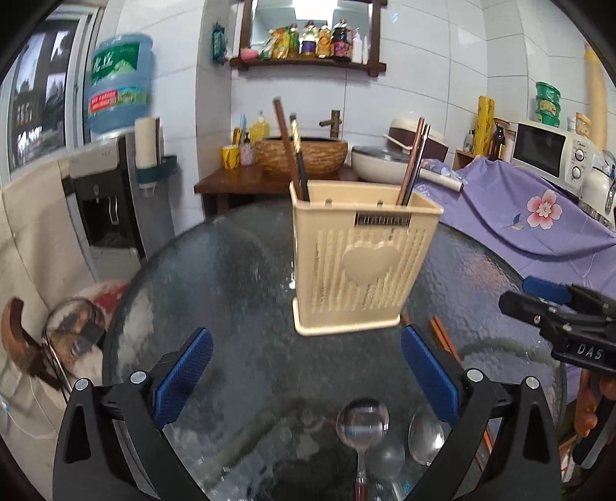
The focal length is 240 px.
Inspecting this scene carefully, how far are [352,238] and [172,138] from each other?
92.4 cm

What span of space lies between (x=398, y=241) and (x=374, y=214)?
0.133 ft

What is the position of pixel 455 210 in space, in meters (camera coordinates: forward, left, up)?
(0.735, -0.543, 0.179)

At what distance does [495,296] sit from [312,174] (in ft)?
2.35

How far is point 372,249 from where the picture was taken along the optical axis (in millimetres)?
208

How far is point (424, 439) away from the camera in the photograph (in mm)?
153

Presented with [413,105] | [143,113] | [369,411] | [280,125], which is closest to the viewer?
[369,411]

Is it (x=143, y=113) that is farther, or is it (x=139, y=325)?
(x=143, y=113)

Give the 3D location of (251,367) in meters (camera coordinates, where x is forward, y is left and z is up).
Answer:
(0.225, 0.059, -0.113)

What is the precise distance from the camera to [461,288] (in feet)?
1.15

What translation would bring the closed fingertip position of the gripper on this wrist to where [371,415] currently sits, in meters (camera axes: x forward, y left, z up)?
(0.033, -0.054, -0.098)

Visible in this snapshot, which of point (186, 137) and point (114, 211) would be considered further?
point (186, 137)

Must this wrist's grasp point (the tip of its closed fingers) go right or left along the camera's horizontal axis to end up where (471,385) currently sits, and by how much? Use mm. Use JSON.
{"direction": "right", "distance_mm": 54}

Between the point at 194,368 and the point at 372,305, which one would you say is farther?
the point at 372,305

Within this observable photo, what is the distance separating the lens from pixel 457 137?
105.6cm

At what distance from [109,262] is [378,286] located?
100.0 cm

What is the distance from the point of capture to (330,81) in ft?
3.11

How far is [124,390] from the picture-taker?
0.05 metres

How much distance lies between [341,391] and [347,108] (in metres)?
1.24

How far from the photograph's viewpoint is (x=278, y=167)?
0.83 meters

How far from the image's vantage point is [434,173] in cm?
75.0

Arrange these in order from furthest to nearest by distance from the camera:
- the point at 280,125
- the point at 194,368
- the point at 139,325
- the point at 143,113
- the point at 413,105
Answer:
the point at 413,105 → the point at 143,113 → the point at 139,325 → the point at 280,125 → the point at 194,368

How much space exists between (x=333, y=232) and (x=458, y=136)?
1411 millimetres

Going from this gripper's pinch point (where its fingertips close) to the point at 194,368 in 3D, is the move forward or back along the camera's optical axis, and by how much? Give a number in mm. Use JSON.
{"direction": "back", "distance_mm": 47}

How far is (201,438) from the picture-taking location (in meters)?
0.15

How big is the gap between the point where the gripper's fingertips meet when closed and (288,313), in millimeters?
171

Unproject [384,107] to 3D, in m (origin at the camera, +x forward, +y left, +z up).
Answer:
(1.012, -0.402, 0.797)
